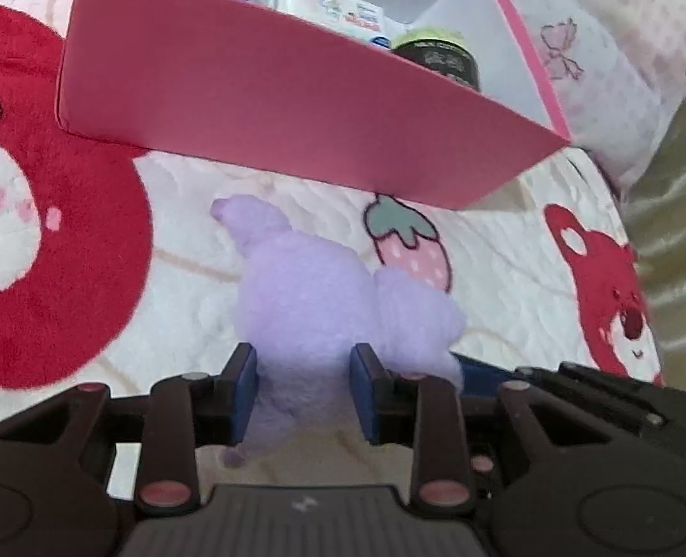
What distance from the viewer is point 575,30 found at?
1.343 ft

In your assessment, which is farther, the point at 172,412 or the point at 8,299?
the point at 8,299

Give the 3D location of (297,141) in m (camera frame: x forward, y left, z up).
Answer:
(0.242, 0.023, 0.072)

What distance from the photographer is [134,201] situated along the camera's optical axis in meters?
0.21

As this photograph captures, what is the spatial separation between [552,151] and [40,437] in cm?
30.1

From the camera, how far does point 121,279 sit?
194 mm

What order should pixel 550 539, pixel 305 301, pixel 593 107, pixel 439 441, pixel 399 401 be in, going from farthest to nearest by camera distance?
pixel 593 107 → pixel 305 301 → pixel 399 401 → pixel 439 441 → pixel 550 539

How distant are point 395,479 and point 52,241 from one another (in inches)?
7.97

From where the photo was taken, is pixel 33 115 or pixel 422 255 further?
pixel 422 255

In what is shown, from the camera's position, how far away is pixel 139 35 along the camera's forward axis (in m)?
0.15

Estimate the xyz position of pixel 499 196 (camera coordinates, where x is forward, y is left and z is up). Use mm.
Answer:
(387, -135, 68)

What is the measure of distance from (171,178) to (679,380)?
80.9 centimetres

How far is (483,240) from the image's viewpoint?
349 millimetres

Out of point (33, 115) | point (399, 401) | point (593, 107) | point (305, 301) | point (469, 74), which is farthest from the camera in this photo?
point (593, 107)

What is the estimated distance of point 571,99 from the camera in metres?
0.46

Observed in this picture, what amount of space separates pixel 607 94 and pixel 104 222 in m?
0.52

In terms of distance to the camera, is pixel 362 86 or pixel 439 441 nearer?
pixel 439 441

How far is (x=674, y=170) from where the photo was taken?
73.2 cm

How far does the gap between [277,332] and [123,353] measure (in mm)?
79

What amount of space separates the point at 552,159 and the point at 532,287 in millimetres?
193

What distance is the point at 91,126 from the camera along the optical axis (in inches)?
7.87

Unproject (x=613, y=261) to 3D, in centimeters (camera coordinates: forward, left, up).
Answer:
(46.0, -29.8, 1.3)

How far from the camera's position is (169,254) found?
213 mm
